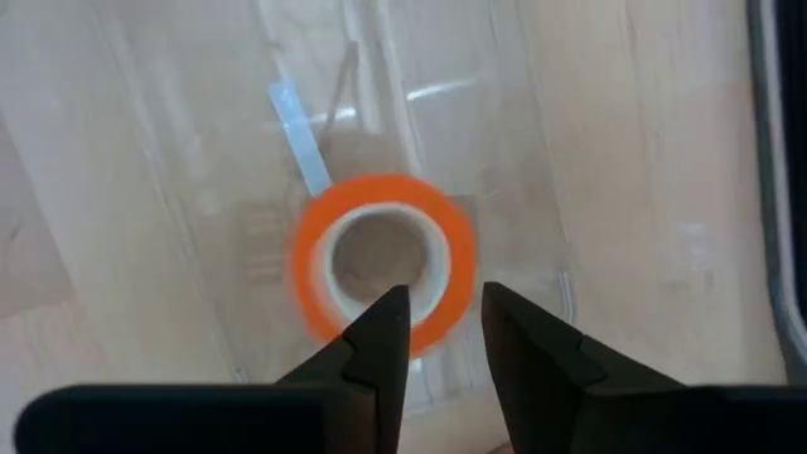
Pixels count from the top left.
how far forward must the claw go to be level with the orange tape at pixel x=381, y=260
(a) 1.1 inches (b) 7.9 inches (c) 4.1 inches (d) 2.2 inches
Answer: (d)
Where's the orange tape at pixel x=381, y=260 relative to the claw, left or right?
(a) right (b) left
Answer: (b)
